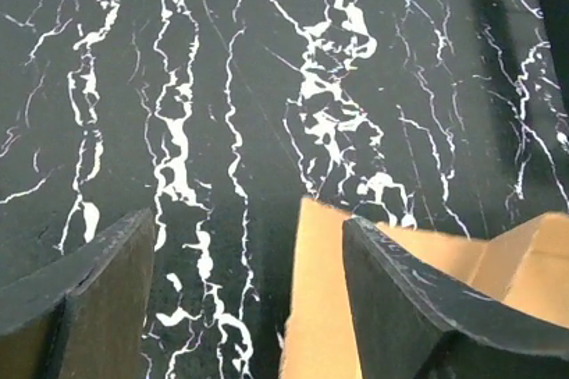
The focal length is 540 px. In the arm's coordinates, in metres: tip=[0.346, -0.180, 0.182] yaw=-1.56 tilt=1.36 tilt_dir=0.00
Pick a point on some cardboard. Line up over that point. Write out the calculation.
Cardboard: pixel (548, 268)
Where the gripper would land: (236, 341)
Gap right in the image ≈ 0.169 m
Gap up in the image ≈ 0.035 m
Image right, in the arm's axes = (cos(yaw), sin(yaw)) = (cos(-1.56), sin(-1.56)) = (0.011, -1.000)
Image up, in the arm's axes = (-sin(yaw), cos(yaw)) = (1.000, 0.011)
Move = gap right × image right + gap up × image up = 0.169 × (0.011, -1.000) + 0.035 × (1.000, 0.011) = (0.037, -0.169) m
Target = tip + move = (0.346, -0.180) + (0.037, -0.169) = (0.383, -0.349) m
Length of the move = √(0.037² + (-0.169)²) = 0.173 m
Lined up before the move (within 0.02 m)? 0.173 ≥ 0.02, so no
